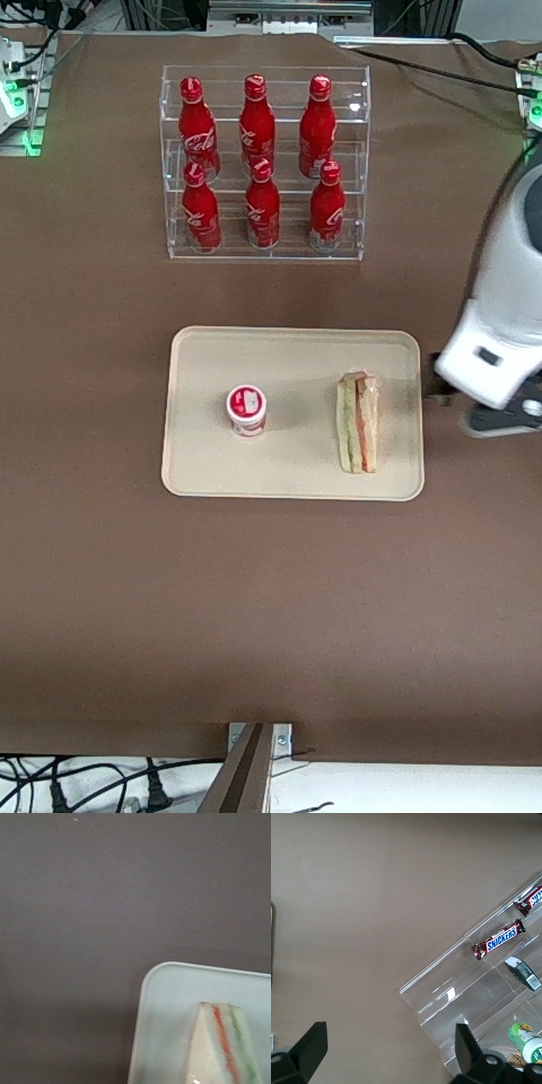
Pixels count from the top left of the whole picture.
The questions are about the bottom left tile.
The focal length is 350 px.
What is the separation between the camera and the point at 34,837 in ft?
1.345

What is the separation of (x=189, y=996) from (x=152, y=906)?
0.365 ft

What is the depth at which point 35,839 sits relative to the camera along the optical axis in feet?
1.345

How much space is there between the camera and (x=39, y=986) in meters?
0.410

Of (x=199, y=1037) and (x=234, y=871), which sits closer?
(x=199, y=1037)

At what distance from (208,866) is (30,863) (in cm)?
20.3

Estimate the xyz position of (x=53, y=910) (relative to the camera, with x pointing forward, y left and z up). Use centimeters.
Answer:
(41.1, 9.7, 4.4)

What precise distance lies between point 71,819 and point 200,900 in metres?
0.174

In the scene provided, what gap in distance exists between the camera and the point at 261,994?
16.49 inches

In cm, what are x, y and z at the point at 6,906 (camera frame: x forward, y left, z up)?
(40.8, 15.2, 4.9)

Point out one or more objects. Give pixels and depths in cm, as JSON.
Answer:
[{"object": "tray", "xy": [161, 1059], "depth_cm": 41.4}]

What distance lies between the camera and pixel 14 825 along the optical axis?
16.11 inches

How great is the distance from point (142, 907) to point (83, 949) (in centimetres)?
8.3

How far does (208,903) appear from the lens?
1.372 ft

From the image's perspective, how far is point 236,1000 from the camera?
0.418 meters

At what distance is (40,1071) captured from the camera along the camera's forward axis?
41.0cm
